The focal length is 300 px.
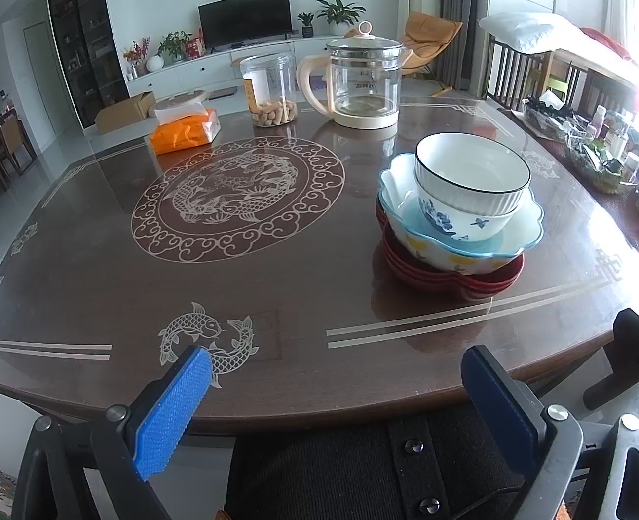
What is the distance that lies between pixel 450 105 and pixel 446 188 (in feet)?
1.97

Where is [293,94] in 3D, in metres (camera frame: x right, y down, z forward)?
(-0.058, -0.353, 0.580)

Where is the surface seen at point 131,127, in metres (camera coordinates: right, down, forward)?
(-1.819, -1.256, 2.300)

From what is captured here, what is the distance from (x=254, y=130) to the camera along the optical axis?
606 millimetres

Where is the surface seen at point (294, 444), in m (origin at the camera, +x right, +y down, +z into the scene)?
(-0.024, 0.163, 0.235)

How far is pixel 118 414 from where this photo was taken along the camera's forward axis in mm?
65

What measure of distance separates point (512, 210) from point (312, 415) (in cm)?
24.7

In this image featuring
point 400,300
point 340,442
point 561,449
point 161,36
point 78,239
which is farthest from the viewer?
point 161,36

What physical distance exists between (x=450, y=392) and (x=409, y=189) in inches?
7.94

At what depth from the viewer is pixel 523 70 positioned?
1.47 metres

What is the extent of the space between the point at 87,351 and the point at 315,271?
0.991ft

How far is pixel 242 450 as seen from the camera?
10.06 inches

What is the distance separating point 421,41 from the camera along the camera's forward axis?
177.6cm

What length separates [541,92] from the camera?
53.58 inches

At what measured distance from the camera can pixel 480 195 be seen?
0.687 feet

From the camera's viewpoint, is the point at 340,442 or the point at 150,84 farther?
the point at 150,84

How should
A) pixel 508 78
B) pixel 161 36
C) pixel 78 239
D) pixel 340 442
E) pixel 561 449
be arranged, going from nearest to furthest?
pixel 561 449
pixel 340 442
pixel 78 239
pixel 508 78
pixel 161 36

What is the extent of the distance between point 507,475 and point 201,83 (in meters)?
3.23

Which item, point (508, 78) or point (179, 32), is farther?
point (179, 32)

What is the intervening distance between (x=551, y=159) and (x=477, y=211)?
0.48m

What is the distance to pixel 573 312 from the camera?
26.0 centimetres

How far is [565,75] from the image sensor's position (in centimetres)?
158.3
